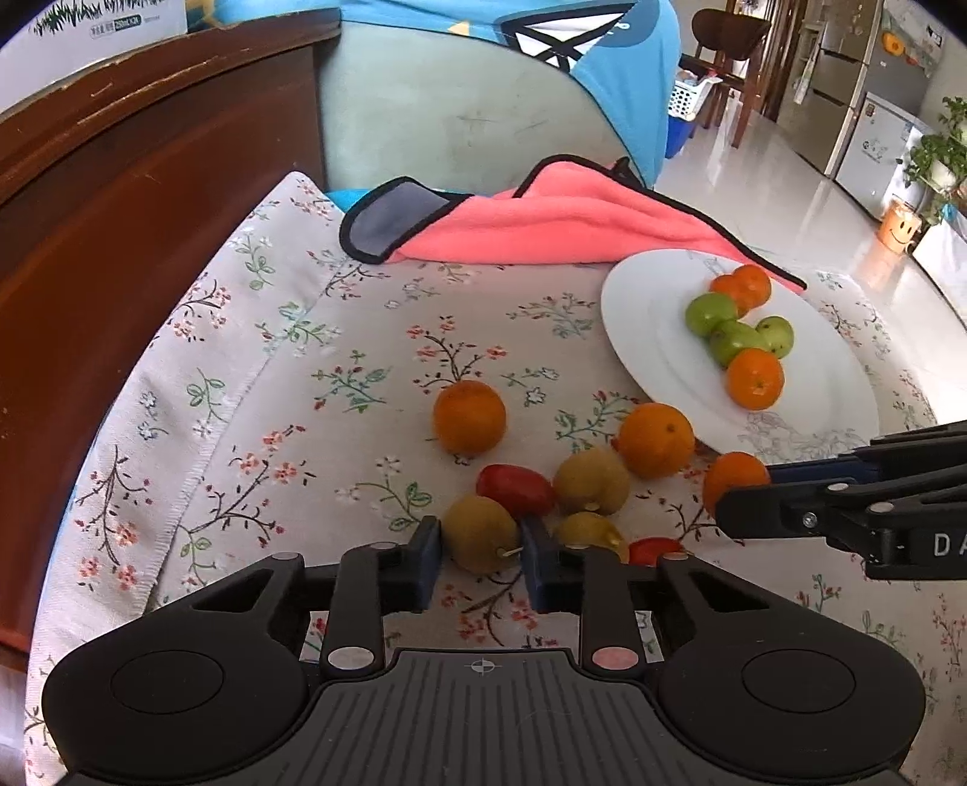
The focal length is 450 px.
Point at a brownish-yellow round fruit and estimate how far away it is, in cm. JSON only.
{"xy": [480, 532], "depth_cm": 15.2}
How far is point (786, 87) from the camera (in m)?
2.391
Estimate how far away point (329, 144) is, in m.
0.356
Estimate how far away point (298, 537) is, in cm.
16.5
